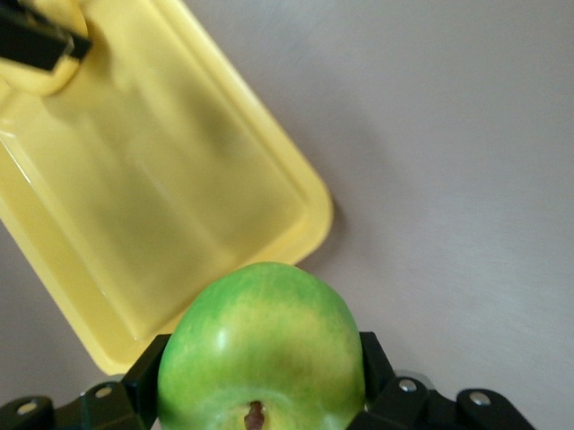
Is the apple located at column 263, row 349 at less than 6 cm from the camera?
No
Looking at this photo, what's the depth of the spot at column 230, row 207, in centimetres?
29.1 cm.
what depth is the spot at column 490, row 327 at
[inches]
Depth: 9.8 in.
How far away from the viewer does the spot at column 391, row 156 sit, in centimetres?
Somewhere near 25.8 cm.
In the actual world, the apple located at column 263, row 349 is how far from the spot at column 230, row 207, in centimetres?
Straight line: 18.7 cm.
